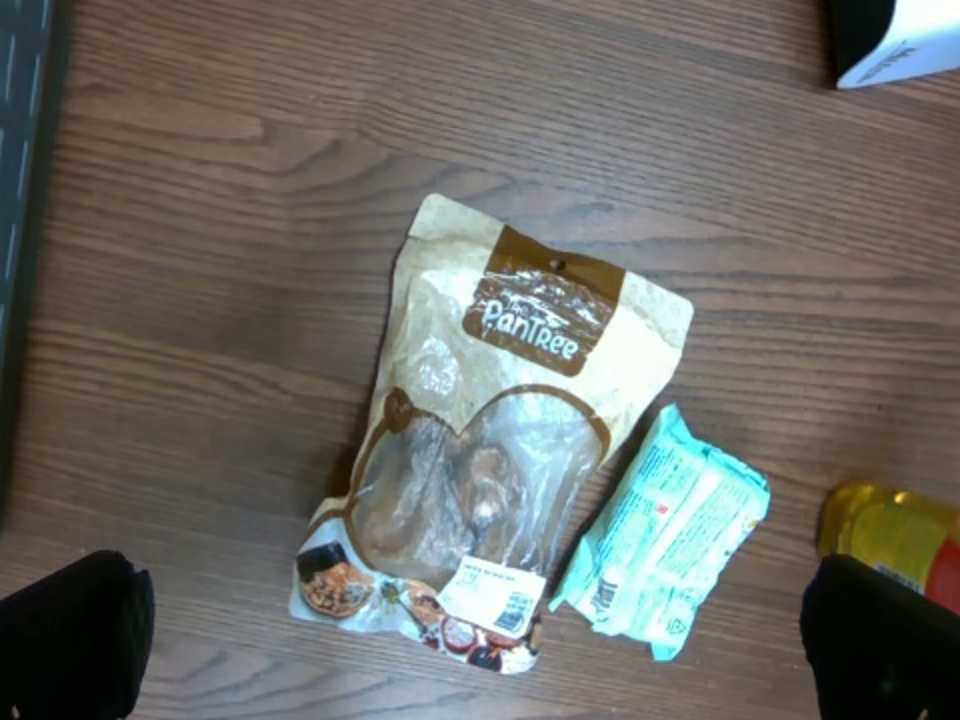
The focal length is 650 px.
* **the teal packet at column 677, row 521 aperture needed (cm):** 7
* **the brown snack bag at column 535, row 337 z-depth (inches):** 13
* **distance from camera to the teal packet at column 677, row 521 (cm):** 34
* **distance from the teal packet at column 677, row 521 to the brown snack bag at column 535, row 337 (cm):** 12
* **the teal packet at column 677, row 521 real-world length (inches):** 5
